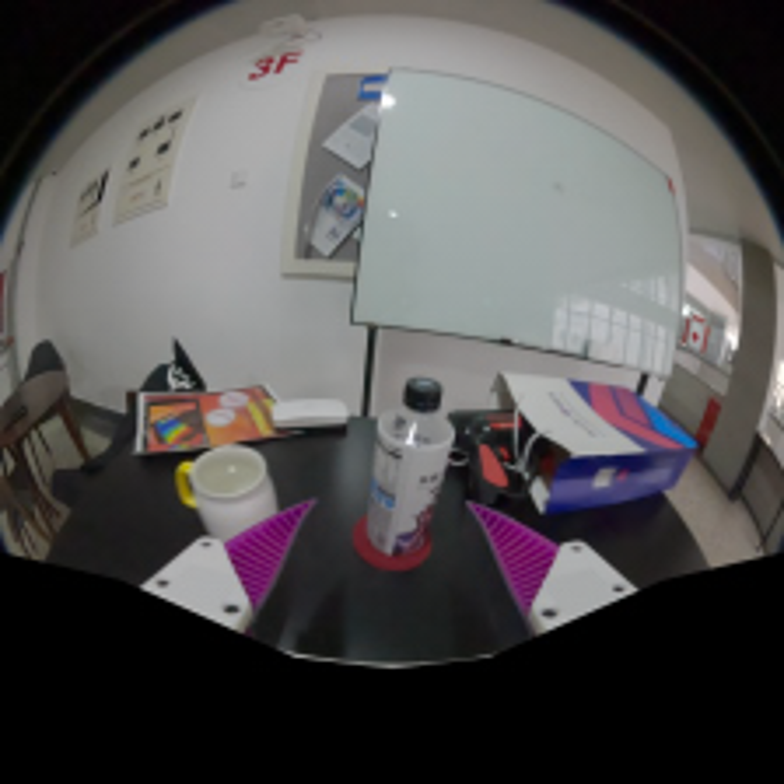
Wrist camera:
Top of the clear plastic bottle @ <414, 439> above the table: 194 mm
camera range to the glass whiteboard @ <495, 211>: 690 mm
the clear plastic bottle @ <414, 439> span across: 55 mm
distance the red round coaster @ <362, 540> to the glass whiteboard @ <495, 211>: 814 mm
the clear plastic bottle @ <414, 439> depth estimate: 236 mm
